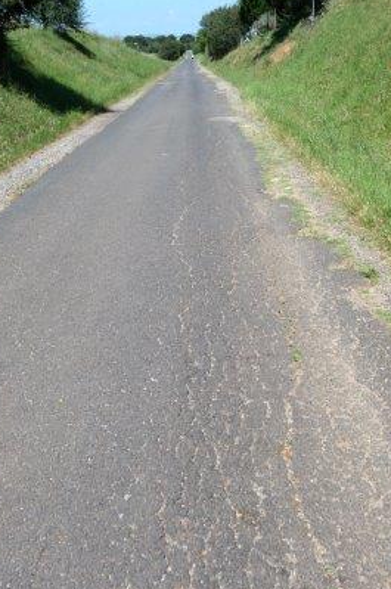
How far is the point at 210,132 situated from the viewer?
15126 mm

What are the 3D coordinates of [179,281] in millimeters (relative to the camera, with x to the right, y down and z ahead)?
(-147, -122, 5555)

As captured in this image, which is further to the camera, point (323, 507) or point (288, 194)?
point (288, 194)

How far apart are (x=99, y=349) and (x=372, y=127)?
27.6 feet

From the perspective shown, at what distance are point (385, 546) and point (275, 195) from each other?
6286 mm

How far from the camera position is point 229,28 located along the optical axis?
7381cm

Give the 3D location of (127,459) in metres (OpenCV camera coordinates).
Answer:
(-0.35, 0.85, 3.25)

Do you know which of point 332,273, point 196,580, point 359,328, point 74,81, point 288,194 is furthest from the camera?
point 74,81

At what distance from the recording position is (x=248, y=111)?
19106mm

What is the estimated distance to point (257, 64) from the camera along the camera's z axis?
112 feet

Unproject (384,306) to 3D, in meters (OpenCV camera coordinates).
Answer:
(1.46, 0.09, 4.84)

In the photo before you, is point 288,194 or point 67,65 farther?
point 67,65

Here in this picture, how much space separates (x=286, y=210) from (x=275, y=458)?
490 cm

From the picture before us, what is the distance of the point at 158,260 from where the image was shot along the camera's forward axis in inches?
240

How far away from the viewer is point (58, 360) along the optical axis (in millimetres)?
4257

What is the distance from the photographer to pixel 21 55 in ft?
72.0

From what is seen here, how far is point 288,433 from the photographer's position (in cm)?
341

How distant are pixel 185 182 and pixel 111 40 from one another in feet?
176

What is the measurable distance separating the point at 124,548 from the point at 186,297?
2.73 meters

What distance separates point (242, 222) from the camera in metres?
7.26

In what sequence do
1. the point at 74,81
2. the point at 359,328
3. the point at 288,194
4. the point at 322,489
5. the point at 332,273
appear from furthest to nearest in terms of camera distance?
the point at 74,81 > the point at 288,194 > the point at 332,273 > the point at 359,328 > the point at 322,489

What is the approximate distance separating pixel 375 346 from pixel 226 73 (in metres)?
44.5

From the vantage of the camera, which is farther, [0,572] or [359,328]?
[359,328]
